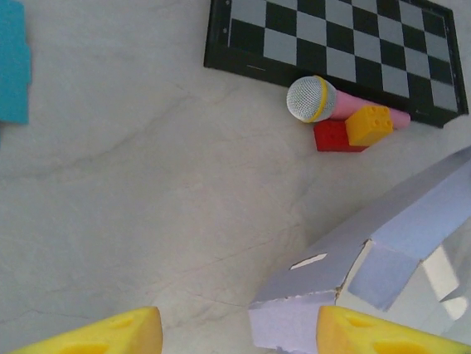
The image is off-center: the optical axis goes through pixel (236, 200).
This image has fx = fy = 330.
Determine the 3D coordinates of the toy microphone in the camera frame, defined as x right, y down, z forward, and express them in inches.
[3.4, -4.3, 14.0]

